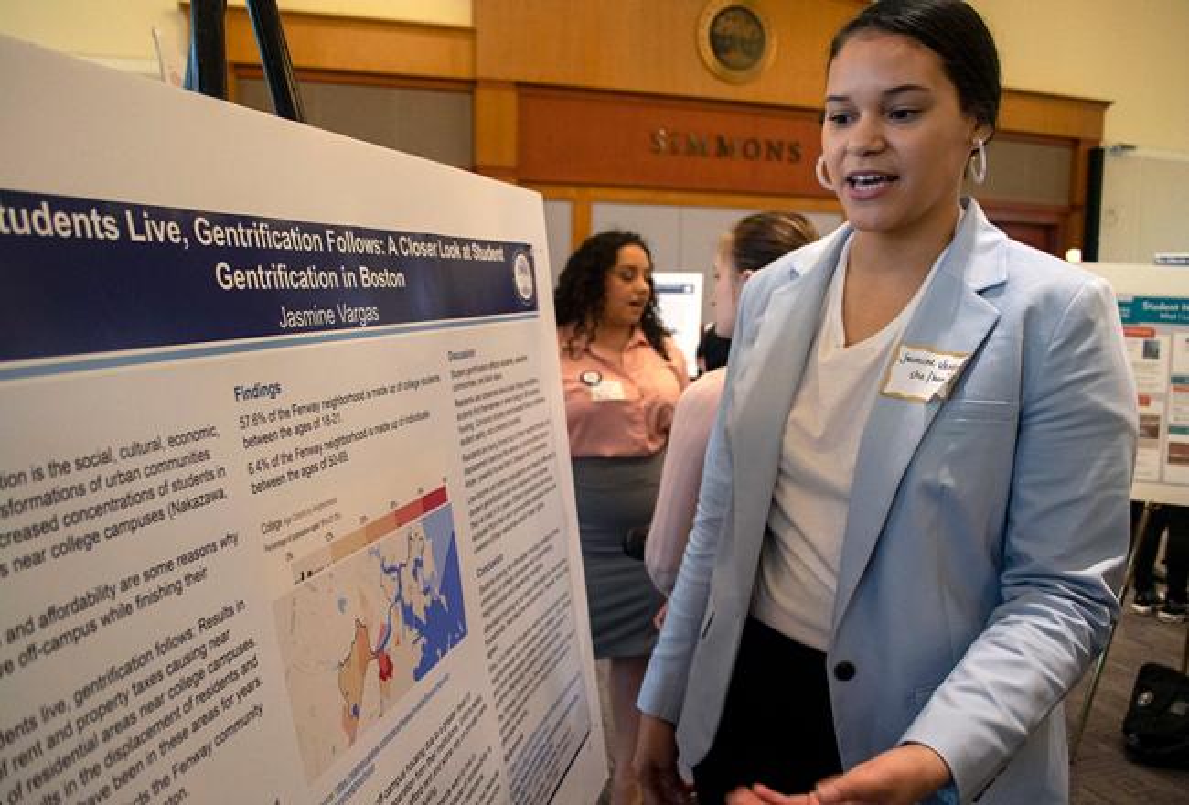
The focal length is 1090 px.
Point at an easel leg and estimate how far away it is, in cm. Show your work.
Pixel: (1105, 652)
Edges: (1072, 762), (1151, 502)
Span in pixels = √((1151 − 1072)² + (762 − 502)²) = 272 px
Real span ≈ 60.5 cm
Depth = focal length × real span ÷ span in pixels = 1090 × 60.5 ÷ 272 = 242.4 cm
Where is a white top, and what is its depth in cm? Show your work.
Pixel: (822, 471)
Edges: (781, 632), (847, 244)
Span in pixels = √((847 − 781)² + (632 − 244)²) = 394 px
Real span ≈ 44.6 cm
Depth = focal length × real span ÷ span in pixels = 1090 × 44.6 ÷ 394 = 123.4 cm
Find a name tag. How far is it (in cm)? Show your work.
Pixel: (921, 374)
Edges: (880, 388), (968, 357)
Span in pixels = √((968 − 880)² + (388 − 357)²) = 93 px
Real span ≈ 9.9 cm
Depth = focal length × real span ÷ span in pixels = 1090 × 9.9 ÷ 93 = 116.0 cm
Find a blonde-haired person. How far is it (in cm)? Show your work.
Pixel: (706, 388)
Edges: (652, 579), (765, 213)
Span in pixels = √((765 − 652)² + (579 − 213)²) = 383 px
Real span ≈ 60.6 cm
Depth = focal length × real span ÷ span in pixels = 1090 × 60.6 ÷ 383 = 172.5 cm
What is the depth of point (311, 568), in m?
0.854
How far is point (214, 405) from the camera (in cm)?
79.0
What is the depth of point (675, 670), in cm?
138.6
